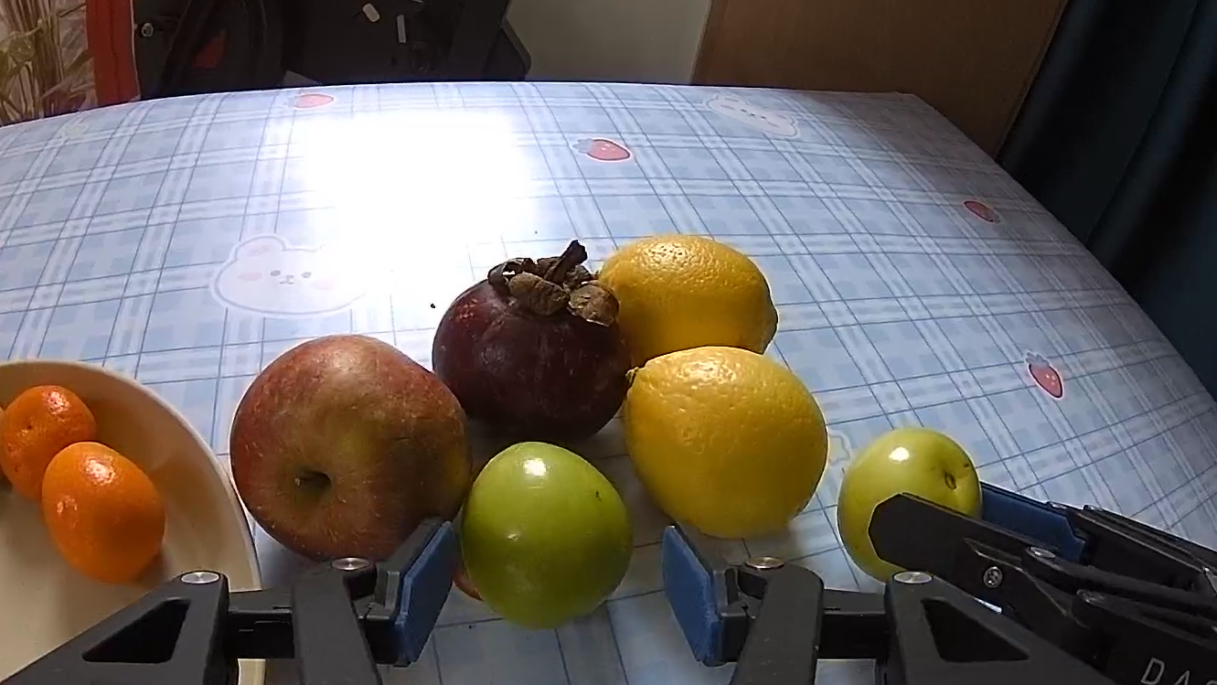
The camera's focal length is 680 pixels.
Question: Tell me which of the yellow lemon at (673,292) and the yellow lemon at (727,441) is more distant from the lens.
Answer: yellow lemon at (673,292)

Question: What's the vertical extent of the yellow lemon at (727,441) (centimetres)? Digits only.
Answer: 5.3

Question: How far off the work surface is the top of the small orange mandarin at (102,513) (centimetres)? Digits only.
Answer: 3.9

